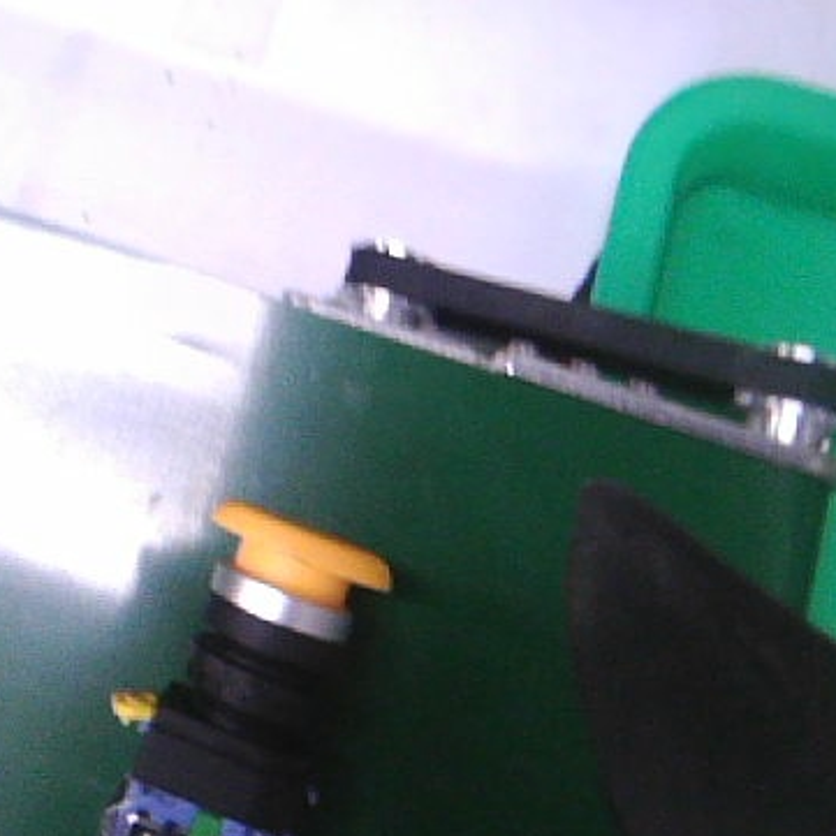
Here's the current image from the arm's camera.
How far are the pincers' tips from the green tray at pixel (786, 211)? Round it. Approximately 27 centimeters
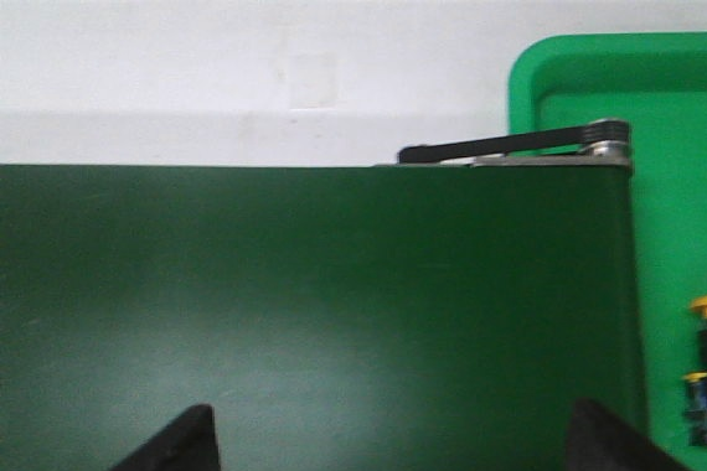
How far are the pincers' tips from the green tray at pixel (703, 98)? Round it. Approximately 37 centimeters
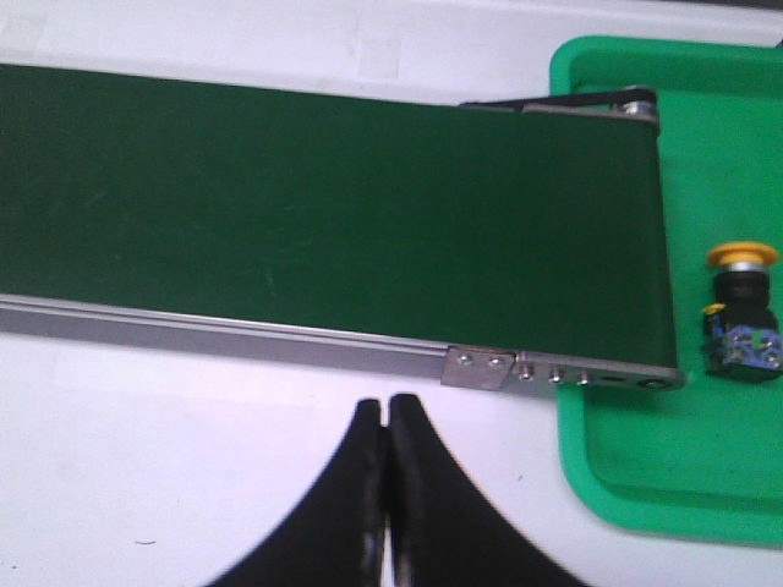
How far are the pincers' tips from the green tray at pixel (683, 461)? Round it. Approximately 28 centimeters
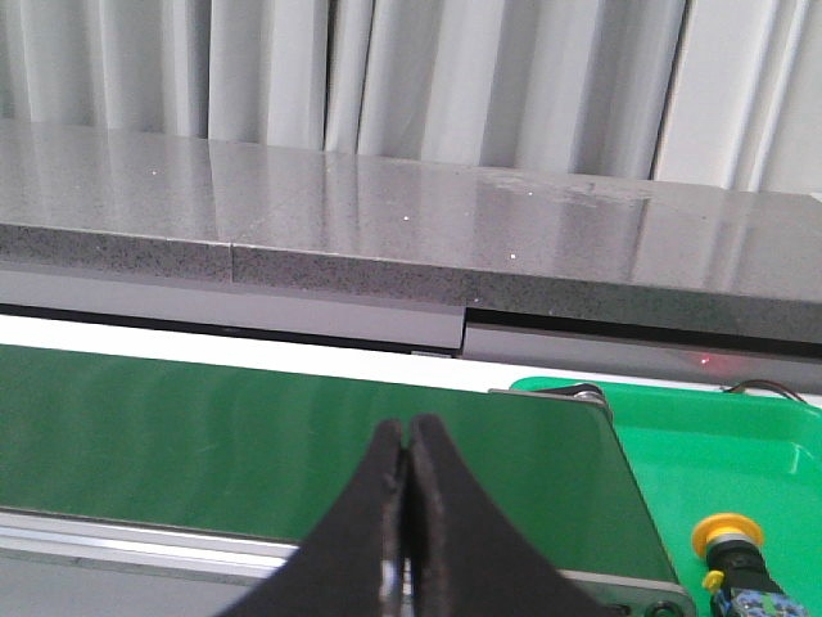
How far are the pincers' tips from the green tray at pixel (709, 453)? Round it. Approximately 45 centimeters
